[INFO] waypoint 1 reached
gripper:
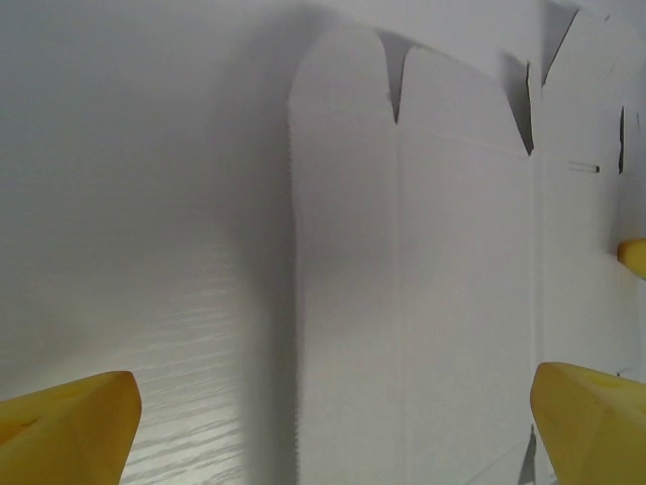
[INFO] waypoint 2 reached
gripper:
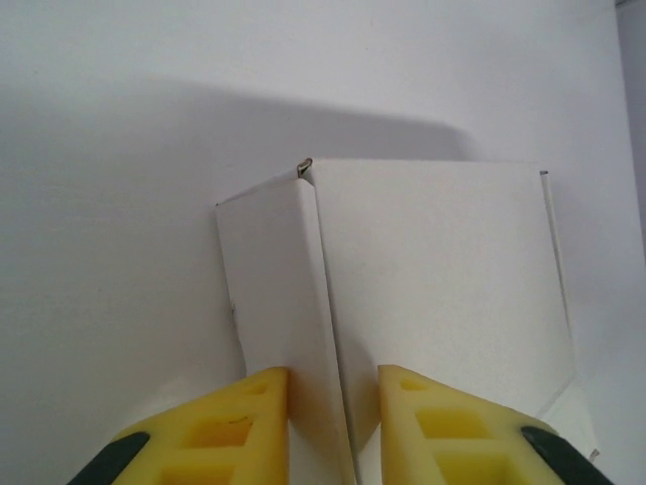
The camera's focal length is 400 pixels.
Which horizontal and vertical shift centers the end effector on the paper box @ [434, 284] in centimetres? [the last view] 3.0 centimeters right / 1.1 centimeters up
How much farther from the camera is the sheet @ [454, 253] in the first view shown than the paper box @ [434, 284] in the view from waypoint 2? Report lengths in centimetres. 7.7 centimeters
